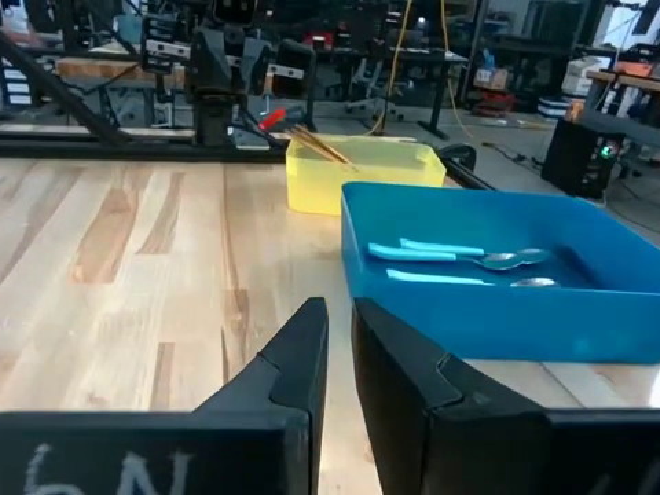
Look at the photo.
The 3D distance between the spot at pixel (x=333, y=143) and the spot at pixel (x=330, y=312) comes to 30 cm.
In this image, the spot at pixel (x=330, y=312) is behind the spot at pixel (x=444, y=400) by roughly 30 cm.
The camera is separated from the spot at pixel (x=547, y=128) by 525 cm.
The additional distance from the camera to the spot at pixel (x=365, y=223), beyond the spot at pixel (x=279, y=316), is 11 cm.
